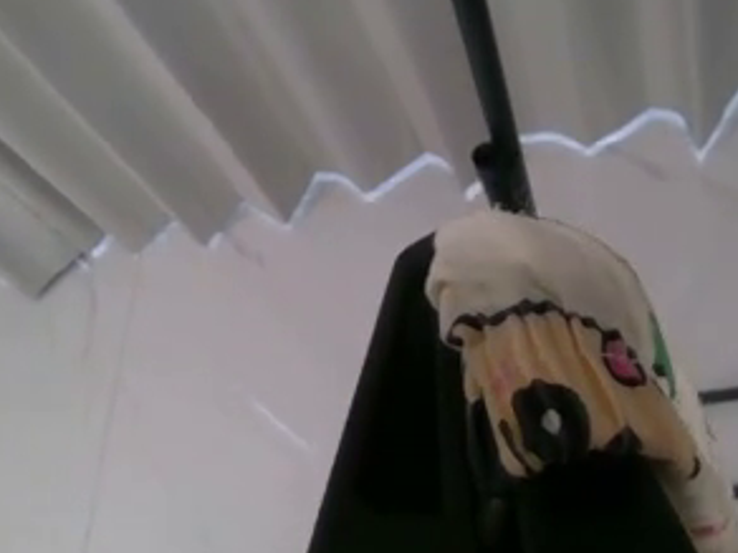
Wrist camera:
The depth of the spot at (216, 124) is 55 inches.
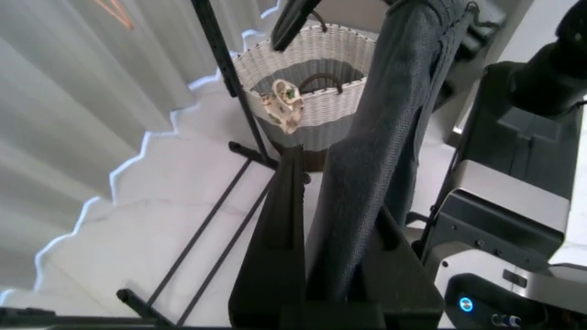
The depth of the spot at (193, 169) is 52 inches.
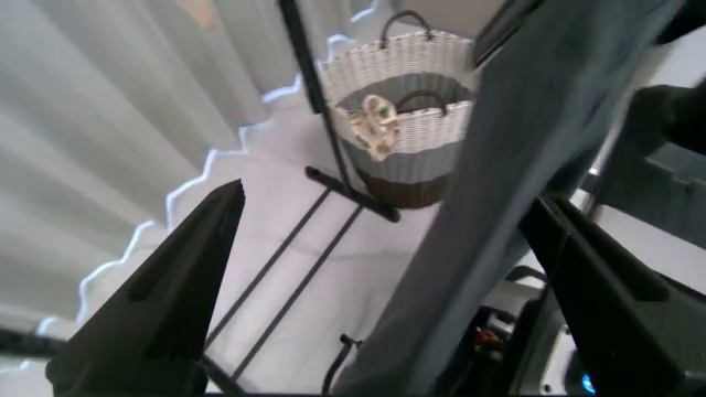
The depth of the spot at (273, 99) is 61 inches.
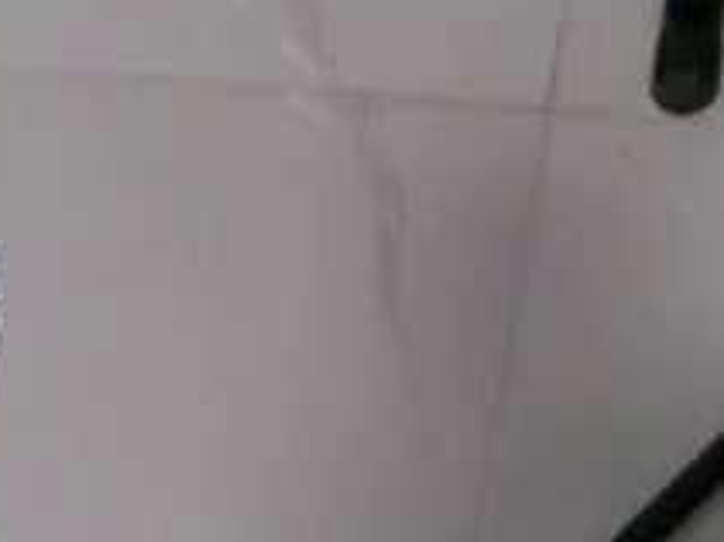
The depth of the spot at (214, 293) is 30 inches.
